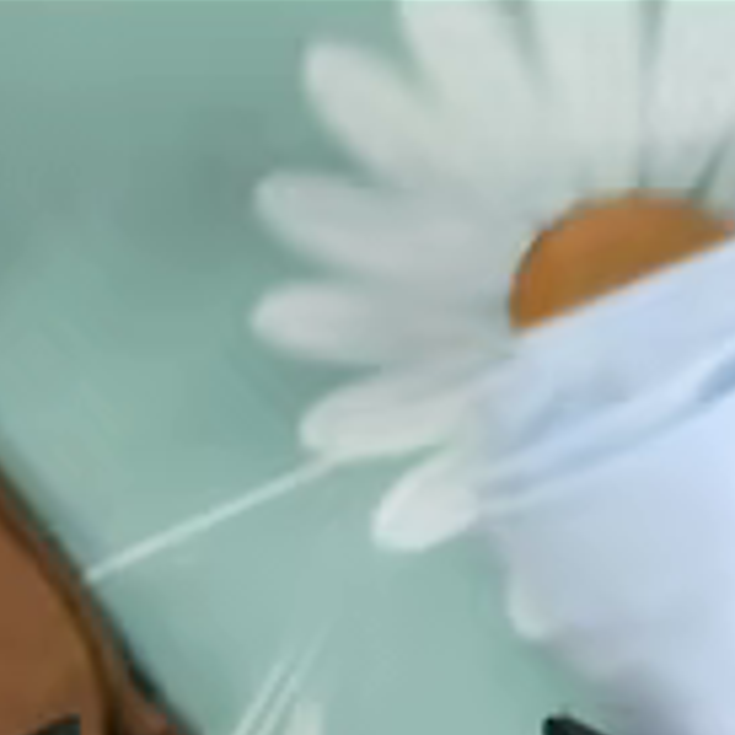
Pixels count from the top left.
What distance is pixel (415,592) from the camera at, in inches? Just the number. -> 9.3
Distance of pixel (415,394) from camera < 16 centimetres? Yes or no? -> no
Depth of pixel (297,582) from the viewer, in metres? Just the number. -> 0.243
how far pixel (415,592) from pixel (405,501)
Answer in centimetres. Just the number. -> 2.0
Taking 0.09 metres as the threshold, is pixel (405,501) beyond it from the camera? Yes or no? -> yes
